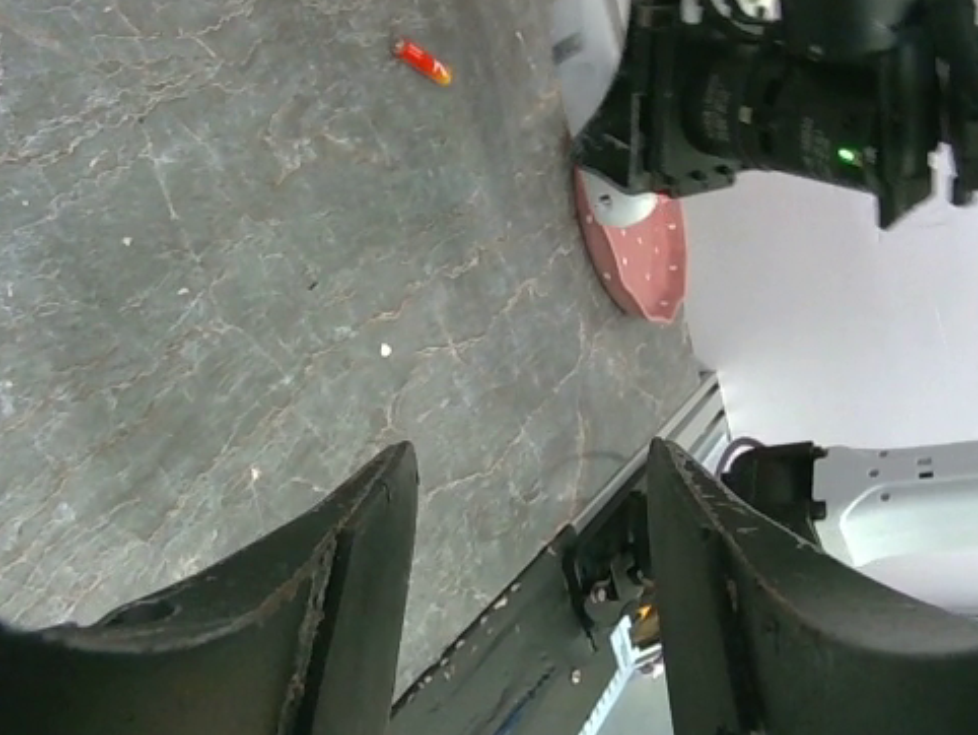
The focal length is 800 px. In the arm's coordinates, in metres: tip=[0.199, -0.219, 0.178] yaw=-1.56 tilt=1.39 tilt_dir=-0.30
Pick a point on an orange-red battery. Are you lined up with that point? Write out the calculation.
Orange-red battery: pixel (404, 49)
Where the gripper would land if lowered straight down: (28, 527)
Gap right in the picture ~ 0.132 m
Gap up in the picture ~ 0.265 m
Picture right, in the arm's axes = (cos(yaw), sin(yaw)) = (cos(-1.56), sin(-1.56)) = (0.011, -1.000)
Picture up, in the arm's axes = (-sin(yaw), cos(yaw)) = (1.000, 0.011)
Move = gap right * picture right + gap up * picture up = 0.132 * (0.011, -1.000) + 0.265 * (1.000, 0.011) = (0.266, -0.129) m
Goal = tip + move = (0.199, -0.219) + (0.266, -0.129) = (0.465, -0.348) m
Distance to move = sqrt(0.266**2 + (-0.129)**2) = 0.296 m
Lined up (within 0.02 m)? 0.296 >= 0.02, so no
